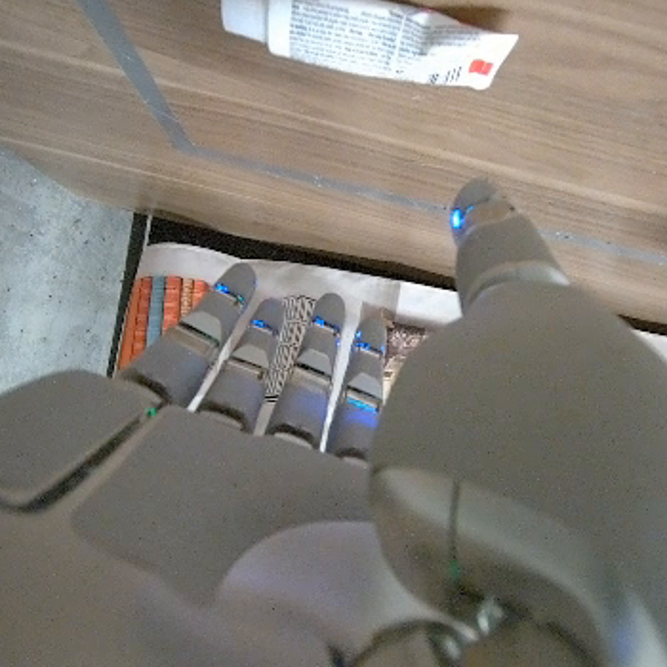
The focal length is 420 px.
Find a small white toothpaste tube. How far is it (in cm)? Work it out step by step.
Location: (343, 31)
Edges: (222, 5), (499, 65)
Size in the image = sqrt((499 - 222)^2 + (65 - 5)^2) = 283 px
True size ≈ 11.8 cm
Distance from the camera = focal length * true size / size in the image = 420 * 11.8 / 283 = 17.5 cm
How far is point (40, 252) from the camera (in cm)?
55.5
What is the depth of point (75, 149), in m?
0.416
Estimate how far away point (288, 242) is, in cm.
58.3
